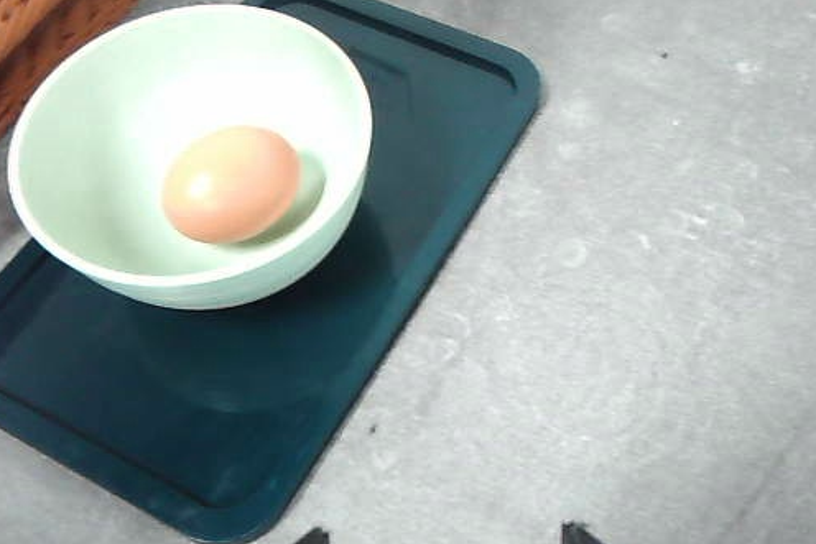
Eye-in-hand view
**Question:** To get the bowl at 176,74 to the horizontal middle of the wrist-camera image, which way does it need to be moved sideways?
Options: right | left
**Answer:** right

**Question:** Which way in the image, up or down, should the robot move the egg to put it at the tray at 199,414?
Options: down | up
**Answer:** down

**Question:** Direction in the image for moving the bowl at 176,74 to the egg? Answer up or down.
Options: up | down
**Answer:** down

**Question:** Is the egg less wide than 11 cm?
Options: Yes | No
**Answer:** Yes

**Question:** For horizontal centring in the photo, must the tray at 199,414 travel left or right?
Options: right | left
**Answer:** right

